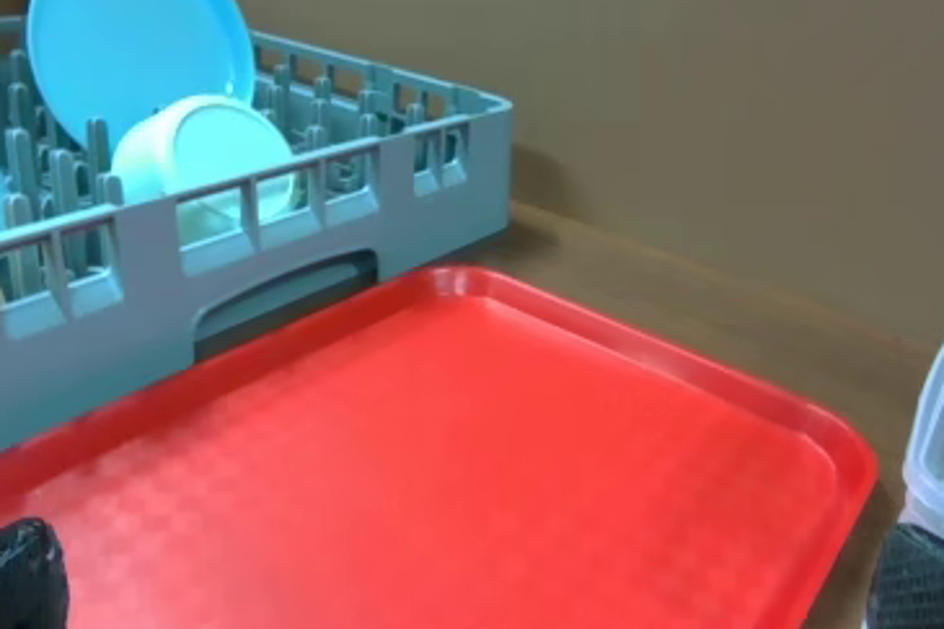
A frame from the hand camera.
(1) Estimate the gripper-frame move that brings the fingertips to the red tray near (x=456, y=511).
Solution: 0.3 inches left, 7.4 inches down, 8.7 inches forward.
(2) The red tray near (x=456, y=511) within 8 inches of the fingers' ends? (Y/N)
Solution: N.
